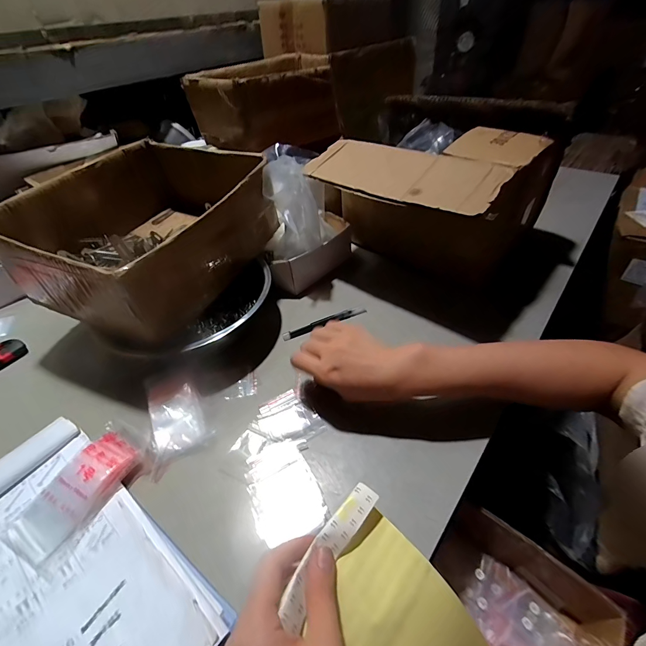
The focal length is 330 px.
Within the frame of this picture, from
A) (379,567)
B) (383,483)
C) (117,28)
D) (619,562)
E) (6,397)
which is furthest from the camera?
(117,28)

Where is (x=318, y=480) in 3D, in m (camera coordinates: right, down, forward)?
(-0.005, 0.165, 0.349)

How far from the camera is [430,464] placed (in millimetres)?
351

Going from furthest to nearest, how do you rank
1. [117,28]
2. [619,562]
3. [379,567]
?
[117,28] > [619,562] > [379,567]

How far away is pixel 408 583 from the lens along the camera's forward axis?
27.8 cm

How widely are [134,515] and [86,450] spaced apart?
0.092 m

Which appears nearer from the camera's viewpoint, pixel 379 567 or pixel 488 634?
pixel 379 567

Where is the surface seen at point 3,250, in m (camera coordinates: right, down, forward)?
(-0.368, -0.084, 0.383)

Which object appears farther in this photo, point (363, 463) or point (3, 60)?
point (3, 60)

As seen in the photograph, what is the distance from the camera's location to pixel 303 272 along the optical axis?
1.887ft

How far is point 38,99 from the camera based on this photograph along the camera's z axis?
0.688 m

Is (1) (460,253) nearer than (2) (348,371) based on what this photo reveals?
No

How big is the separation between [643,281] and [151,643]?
109.4 cm

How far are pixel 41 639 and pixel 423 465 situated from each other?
358 mm

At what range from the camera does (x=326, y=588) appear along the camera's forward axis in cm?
24.3

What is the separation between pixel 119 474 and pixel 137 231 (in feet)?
1.371

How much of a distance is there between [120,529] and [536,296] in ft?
2.025

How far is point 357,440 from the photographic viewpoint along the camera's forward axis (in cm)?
37.8

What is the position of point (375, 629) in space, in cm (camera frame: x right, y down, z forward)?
(4.0, 23.3, 25.3)

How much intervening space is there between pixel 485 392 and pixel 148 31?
101.4cm

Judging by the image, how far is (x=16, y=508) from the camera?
0.336 meters

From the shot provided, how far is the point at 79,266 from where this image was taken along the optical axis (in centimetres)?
34.2

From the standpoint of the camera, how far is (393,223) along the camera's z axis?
0.597 meters
